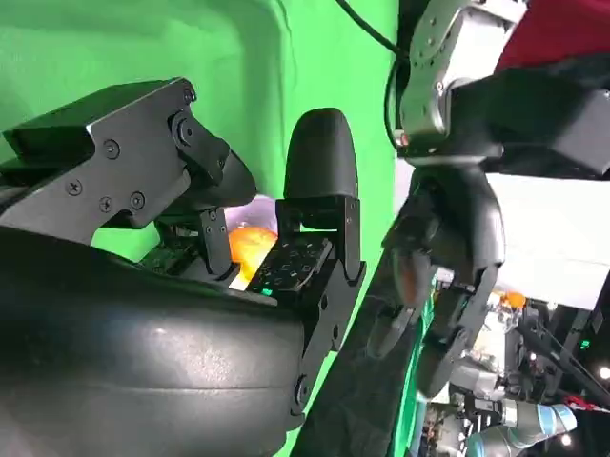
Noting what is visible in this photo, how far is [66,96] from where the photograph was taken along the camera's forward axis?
160 millimetres

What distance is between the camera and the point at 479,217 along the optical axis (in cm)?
22.2

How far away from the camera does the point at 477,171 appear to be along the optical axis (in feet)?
0.744

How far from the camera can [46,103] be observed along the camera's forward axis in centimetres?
15.3

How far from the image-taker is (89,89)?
16.8 centimetres

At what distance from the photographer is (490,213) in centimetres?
22.1
